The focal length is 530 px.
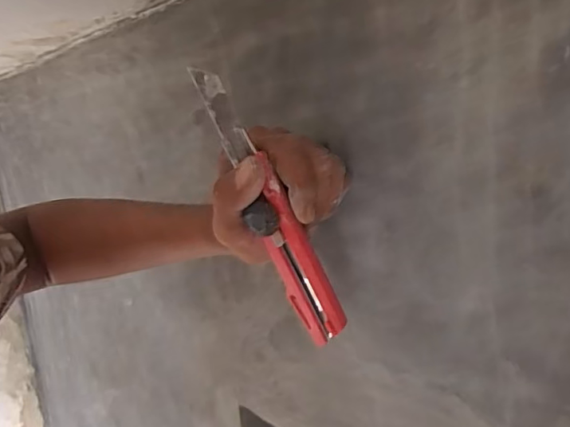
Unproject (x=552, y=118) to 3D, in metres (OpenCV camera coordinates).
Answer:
(0.121, -0.043, 0.236)

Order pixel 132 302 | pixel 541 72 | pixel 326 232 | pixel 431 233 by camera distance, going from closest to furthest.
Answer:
pixel 541 72 → pixel 431 233 → pixel 326 232 → pixel 132 302

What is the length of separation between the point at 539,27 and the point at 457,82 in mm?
46

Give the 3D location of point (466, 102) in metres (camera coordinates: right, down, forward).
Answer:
(0.092, -0.056, 0.265)

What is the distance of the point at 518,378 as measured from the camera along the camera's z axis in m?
0.274

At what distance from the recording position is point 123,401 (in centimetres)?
79.2

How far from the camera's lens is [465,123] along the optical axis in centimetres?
26.8

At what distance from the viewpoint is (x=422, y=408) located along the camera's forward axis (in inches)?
12.93

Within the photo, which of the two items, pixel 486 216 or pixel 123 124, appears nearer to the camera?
pixel 486 216

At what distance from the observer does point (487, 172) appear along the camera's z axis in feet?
0.872

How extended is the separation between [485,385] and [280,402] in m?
0.212

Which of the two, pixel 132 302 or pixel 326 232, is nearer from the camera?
pixel 326 232

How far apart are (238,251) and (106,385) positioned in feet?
2.055

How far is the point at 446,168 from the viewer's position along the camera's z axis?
28.4cm

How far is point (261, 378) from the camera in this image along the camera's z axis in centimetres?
47.3

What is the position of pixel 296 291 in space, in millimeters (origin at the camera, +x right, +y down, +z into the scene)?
(8, 49, 330)

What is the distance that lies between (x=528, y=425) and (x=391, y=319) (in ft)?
0.319

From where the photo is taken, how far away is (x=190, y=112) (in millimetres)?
478

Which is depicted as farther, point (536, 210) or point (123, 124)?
point (123, 124)

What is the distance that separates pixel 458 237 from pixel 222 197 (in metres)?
0.130

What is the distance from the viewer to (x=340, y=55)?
32.6 cm

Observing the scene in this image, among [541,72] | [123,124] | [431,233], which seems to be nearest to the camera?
[541,72]

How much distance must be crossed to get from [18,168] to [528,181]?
3.220 ft
